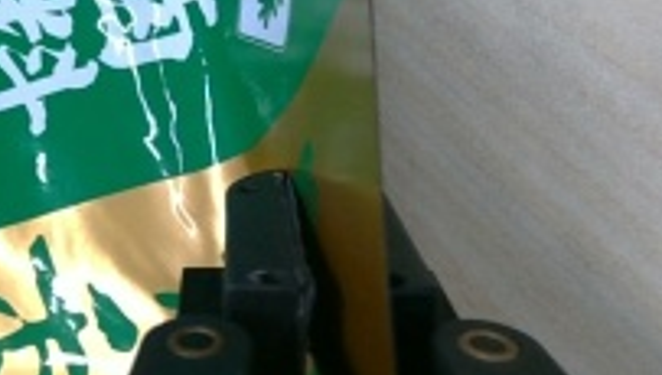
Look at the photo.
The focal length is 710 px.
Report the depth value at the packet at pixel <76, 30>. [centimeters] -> I'd say 12.2 cm.
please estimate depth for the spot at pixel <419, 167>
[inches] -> About 4.6 in.
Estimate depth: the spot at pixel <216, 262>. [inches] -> About 4.1 in.
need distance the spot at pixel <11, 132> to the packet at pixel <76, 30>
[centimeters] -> Around 2.2 cm, point to point.
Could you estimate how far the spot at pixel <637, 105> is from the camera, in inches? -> About 4.5 in.
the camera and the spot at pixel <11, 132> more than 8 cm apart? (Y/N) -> Y.
